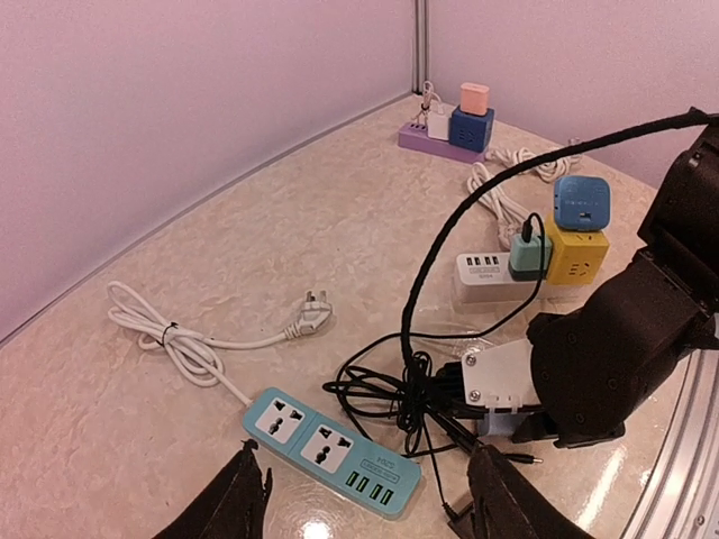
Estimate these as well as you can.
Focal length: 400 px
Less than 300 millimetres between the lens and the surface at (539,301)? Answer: No
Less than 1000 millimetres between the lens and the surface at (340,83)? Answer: Yes
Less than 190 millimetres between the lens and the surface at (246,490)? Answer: Yes
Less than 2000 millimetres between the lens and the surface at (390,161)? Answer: Yes
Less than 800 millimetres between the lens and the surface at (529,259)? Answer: Yes
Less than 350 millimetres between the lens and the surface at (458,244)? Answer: No
